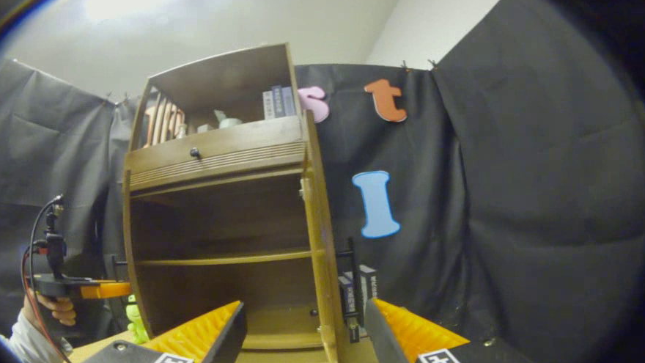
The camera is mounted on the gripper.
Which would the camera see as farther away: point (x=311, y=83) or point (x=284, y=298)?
point (x=311, y=83)
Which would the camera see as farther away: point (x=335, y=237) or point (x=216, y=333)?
point (x=335, y=237)
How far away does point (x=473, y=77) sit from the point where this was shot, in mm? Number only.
832
